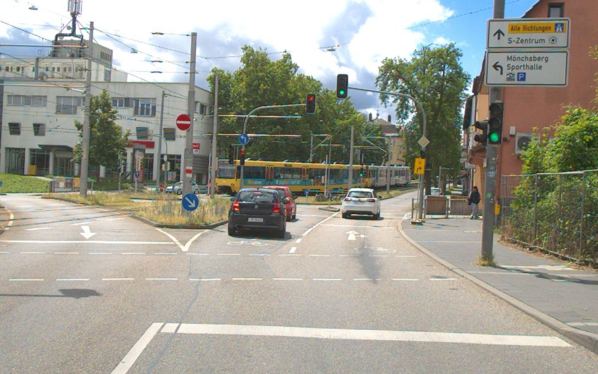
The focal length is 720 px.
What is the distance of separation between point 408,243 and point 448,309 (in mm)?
11522

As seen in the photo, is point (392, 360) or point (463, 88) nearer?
point (392, 360)

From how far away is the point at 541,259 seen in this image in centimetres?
1602

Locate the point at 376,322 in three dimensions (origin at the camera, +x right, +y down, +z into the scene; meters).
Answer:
(0.90, 1.51, 8.38)

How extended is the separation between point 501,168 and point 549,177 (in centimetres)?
600

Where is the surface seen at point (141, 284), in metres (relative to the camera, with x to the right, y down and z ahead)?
(-2.39, 1.40, 10.81)

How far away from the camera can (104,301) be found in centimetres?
917

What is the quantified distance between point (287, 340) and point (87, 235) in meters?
13.5

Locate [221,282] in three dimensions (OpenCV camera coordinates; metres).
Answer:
(-1.23, 1.44, 11.25)

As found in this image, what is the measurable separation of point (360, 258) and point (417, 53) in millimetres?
45777

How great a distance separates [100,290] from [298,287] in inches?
116

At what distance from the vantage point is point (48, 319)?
26.1 feet

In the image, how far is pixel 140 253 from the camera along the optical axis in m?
15.3

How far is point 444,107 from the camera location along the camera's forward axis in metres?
61.0

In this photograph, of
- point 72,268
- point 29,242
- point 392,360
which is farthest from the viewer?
point 29,242

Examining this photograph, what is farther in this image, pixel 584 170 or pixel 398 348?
pixel 584 170

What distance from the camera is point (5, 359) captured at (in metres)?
6.16

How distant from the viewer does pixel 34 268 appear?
12303 mm

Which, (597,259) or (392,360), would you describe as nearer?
(392,360)

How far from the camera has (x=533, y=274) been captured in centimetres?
1336

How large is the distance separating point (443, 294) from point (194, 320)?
4.31 m

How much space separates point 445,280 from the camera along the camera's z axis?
12.5 meters

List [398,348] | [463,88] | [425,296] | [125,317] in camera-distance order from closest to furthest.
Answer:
[398,348] → [125,317] → [425,296] → [463,88]
